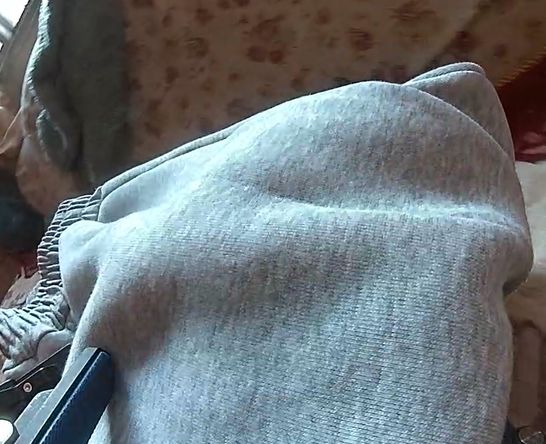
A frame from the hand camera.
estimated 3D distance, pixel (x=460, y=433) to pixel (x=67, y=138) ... 0.777 m.
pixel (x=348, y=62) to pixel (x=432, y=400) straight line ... 0.405 m.
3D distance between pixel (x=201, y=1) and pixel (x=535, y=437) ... 0.569 m.
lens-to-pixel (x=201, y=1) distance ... 0.471 m.
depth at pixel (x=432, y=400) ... 0.073 m.
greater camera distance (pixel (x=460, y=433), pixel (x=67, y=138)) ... Pixel (x=67, y=138).
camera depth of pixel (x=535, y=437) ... 0.063 m.
